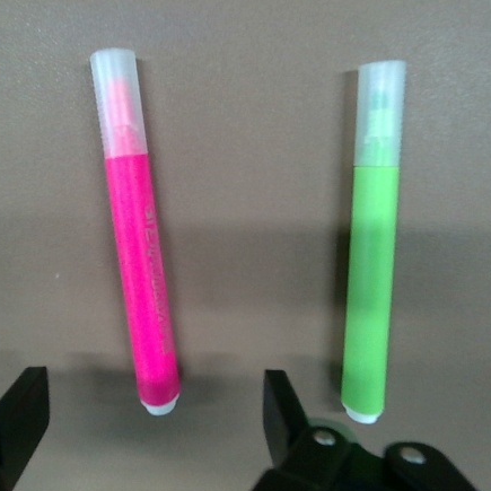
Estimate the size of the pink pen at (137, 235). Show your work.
Actual span ~ 13.3 cm
Edge pixels: (111, 48), (162, 415)
Span in the image = sqrt((162 - 111)**2 + (415 - 48)**2) = 371 px
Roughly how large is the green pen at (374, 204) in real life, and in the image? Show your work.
Actual span ~ 13.1 cm
Edge pixels: (362, 422), (382, 61)
Span in the image = sqrt((382 - 362)**2 + (422 - 61)**2) = 362 px
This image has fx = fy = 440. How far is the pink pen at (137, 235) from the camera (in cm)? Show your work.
Distance from the camera = focal length * actual span / span in the image = 440 * 13.3 / 371 = 15.8 cm
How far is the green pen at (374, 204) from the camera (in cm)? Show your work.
Distance from the camera = focal length * actual span / span in the image = 440 * 13.1 / 362 = 15.9 cm
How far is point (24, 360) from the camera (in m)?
0.17
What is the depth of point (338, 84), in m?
0.15
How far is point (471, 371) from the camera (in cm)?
17.1
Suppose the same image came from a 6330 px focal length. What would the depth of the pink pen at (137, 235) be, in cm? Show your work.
Distance from the camera = focal length * actual span / span in the image = 6330 * 13.3 / 371 = 226.9 cm
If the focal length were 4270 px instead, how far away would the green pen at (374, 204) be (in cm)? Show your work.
Distance from the camera = focal length * actual span / span in the image = 4270 * 13.1 / 362 = 154.5 cm
